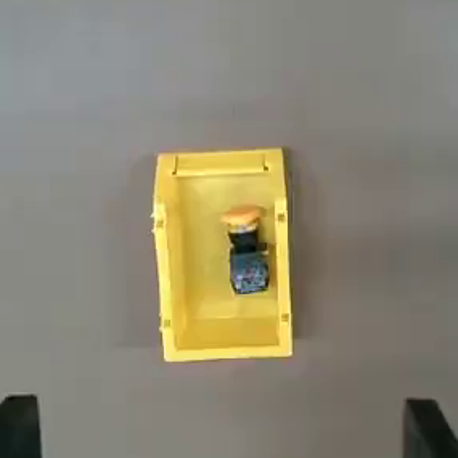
<question>Jaw opening for the yellow box?</question>
<answer>117 millimeters.</answer>
<question>Could you tell me how long the yellow box is in the real world?</question>
<answer>186 millimeters.</answer>
<question>Please estimate how far the yellow box at (169, 270) lies from the yellow-orange cap at (241, 216).</question>
<answer>88 millimeters.</answer>
